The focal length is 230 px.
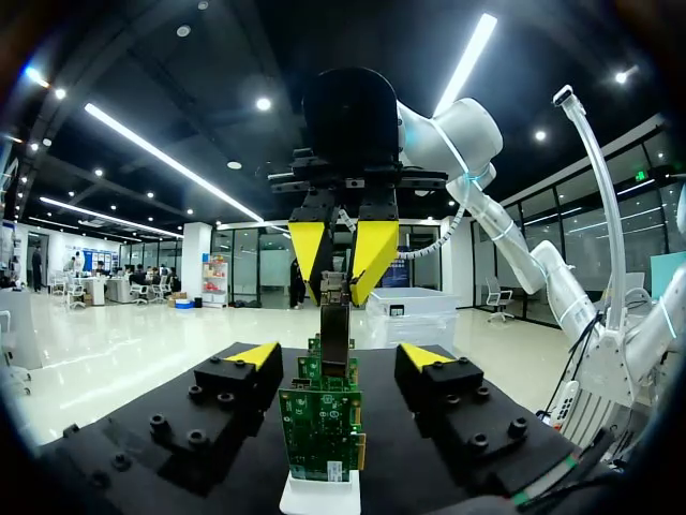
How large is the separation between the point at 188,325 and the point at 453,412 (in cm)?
455.2

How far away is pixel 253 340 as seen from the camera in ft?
9.971

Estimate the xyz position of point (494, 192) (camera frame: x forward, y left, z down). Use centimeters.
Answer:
(379.4, -312.2, -142.7)

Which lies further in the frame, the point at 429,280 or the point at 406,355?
the point at 429,280

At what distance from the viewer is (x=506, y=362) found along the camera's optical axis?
188.6 cm

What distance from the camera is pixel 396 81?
1.588 metres

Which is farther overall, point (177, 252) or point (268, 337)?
point (177, 252)

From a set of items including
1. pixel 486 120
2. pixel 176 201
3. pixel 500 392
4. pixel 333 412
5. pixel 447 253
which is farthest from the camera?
pixel 447 253

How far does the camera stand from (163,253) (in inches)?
209.93

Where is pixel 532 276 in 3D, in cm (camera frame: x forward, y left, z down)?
(53.0, -59.2, 4.8)

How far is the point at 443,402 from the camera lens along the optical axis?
0.196ft

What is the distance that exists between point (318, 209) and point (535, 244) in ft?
15.999

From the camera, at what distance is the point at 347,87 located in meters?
0.121

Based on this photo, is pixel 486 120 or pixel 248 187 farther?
pixel 248 187

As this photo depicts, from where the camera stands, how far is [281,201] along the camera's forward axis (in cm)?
482.9

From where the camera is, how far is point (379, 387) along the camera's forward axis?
42.5 centimetres

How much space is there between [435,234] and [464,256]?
98.0 centimetres

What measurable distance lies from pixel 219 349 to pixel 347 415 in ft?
10.056

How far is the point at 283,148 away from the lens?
2811mm

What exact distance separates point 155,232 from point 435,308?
7392 mm

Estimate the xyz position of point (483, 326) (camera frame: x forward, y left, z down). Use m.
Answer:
(3.566, -2.639, 1.243)

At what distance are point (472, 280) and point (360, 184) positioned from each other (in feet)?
19.334

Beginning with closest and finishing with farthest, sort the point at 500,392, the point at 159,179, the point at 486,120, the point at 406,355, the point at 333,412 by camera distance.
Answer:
the point at 406,355 < the point at 333,412 < the point at 486,120 < the point at 500,392 < the point at 159,179
